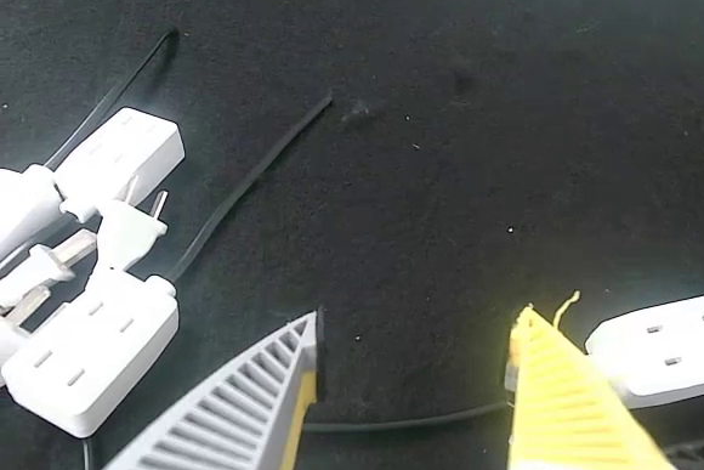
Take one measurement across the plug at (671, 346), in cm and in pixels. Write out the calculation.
True span: about 3.2 cm
Edges: (661, 305), (684, 399)
Span in the image = sqrt((684 - 661)^2 + (399 - 305)^2) = 97 px
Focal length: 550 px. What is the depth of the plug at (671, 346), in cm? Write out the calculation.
Distance = focal length * true span / span in the image = 550 * 3.2 / 97 = 18.1 cm
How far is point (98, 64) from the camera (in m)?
0.289
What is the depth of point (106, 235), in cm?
20.8
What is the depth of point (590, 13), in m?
0.338
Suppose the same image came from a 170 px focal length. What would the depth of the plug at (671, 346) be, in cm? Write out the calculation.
Distance = focal length * true span / span in the image = 170 * 3.2 / 97 = 5.6 cm
